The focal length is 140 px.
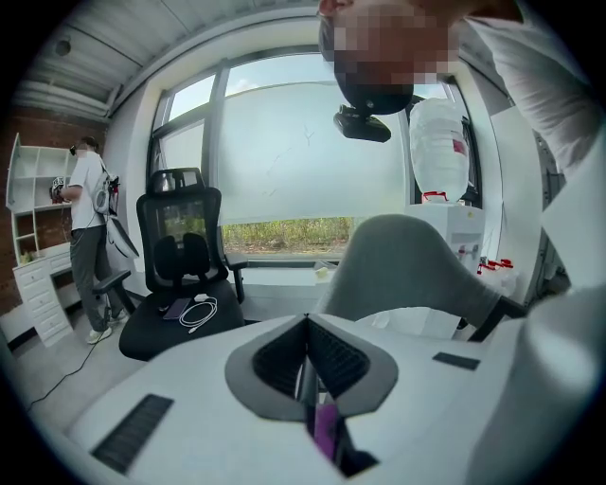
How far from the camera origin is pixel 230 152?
3.383 feet

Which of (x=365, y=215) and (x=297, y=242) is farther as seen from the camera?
(x=297, y=242)

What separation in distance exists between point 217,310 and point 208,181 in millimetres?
1028

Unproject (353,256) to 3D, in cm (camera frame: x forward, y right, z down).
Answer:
(33.1, 12.1, 3.1)

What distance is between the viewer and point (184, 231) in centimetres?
68.3

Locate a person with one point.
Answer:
(87, 237)

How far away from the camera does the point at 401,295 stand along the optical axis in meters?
0.34

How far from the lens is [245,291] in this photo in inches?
34.87

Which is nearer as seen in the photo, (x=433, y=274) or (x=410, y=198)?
(x=433, y=274)

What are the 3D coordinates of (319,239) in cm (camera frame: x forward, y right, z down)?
(116.8, 13.4, -3.3)

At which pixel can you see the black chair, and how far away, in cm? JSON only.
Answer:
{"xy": [179, 266], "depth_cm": 66.7}

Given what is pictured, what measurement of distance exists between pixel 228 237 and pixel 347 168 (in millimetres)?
1164

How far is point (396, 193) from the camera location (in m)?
0.99

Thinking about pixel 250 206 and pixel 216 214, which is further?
pixel 250 206

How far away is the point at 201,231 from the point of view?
29.12 inches

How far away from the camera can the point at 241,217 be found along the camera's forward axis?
113.7 centimetres

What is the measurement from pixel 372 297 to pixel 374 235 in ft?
0.54

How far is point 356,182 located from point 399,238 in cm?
82.4

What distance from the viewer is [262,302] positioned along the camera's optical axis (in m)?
0.89
